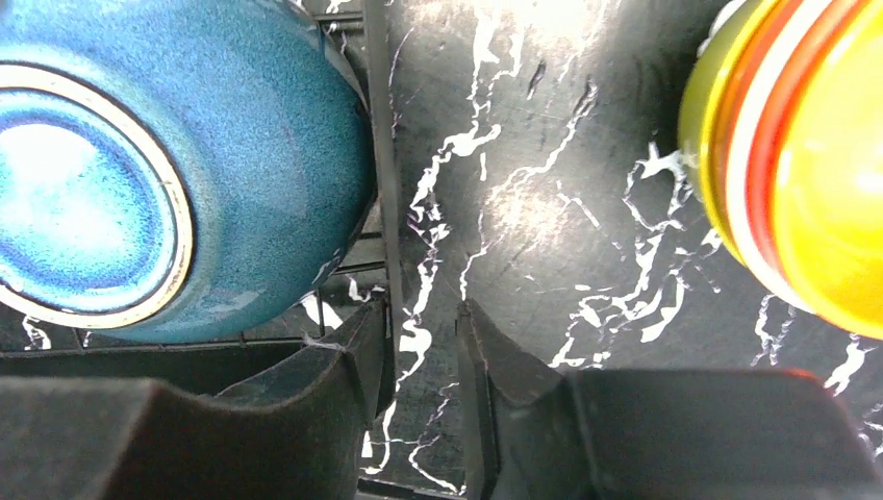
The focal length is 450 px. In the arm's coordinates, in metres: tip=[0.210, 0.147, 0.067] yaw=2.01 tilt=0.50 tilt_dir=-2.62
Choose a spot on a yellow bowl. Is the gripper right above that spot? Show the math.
Yellow bowl: at (826, 228)
Going straight down, the gripper lands at: (428, 246)
Gap right in the image ≈ 0.106 m
Gap up in the image ≈ 0.036 m
Image right, in the arm's axes = (cos(yaw), sin(yaw)) = (cos(2.01), sin(2.01)) = (-0.425, 0.905)
Image up, in the arm's axes = (-sin(yaw), cos(yaw)) = (-0.905, -0.425)
Move = gap right · image right + gap up · image up = 0.106 · (-0.425, 0.905) + 0.036 · (-0.905, -0.425) = (-0.078, 0.081) m
Target = tip + move = (0.210, 0.147) + (-0.078, 0.081) = (0.132, 0.228) m
Length of the move = √((-0.078)² + 0.081²) = 0.112 m
Lined up (within 0.02 m)? 0.112 ≥ 0.02, so no
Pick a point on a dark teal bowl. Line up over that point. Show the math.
Dark teal bowl: at (188, 158)
Going straight down, the gripper lands at: (428, 246)
Gap right in the image ≈ -0.046 m
Gap up in the image ≈ 0.055 m
Image right, in the arm's axes = (cos(yaw), sin(yaw)) = (cos(2.01), sin(2.01)) = (-0.425, 0.905)
Image up, in the arm's axes = (-sin(yaw), cos(yaw)) = (-0.905, -0.425)
Move = gap right · image right + gap up · image up = -0.046 · (-0.425, 0.905) + 0.055 · (-0.905, -0.425) = (-0.030, -0.065) m
Target = tip + move = (0.210, 0.147) + (-0.030, -0.065) = (0.180, 0.082) m
Length of the move = √((-0.030)² + (-0.065)²) = 0.072 m
Lined up before moving (within 0.02 m)? 0.072 ≥ 0.02, so no
